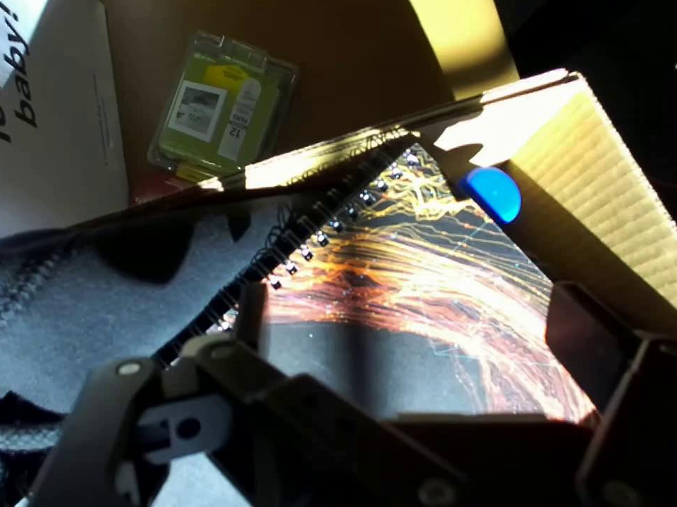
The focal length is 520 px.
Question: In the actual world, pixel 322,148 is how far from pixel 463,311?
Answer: 9.1 centimetres.

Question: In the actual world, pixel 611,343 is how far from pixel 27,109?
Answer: 32.3 centimetres.

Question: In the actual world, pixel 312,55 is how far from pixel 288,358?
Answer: 38.4 centimetres.

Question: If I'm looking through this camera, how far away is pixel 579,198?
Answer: 28.0 centimetres.

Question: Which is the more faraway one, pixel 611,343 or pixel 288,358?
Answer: Pixel 288,358.

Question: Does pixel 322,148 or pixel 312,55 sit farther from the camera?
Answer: Pixel 312,55.

